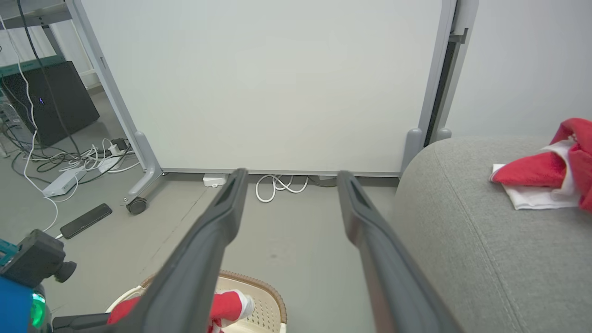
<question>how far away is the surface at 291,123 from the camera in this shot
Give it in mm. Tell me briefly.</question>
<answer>712 millimeters, roughly.</answer>
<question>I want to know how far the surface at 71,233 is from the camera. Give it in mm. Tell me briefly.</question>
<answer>Roughly 743 millimeters.</answer>
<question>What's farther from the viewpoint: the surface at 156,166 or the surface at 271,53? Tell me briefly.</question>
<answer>That's the surface at 156,166.</answer>
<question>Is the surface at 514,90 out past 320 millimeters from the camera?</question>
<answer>yes</answer>
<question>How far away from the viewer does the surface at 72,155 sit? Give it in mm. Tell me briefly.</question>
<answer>It's 1280 millimeters away.</answer>
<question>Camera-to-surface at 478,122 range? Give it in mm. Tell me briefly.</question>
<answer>Looks like 617 millimeters.</answer>
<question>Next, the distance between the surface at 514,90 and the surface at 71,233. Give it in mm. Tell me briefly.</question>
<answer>Best guess: 1416 millimeters.</answer>
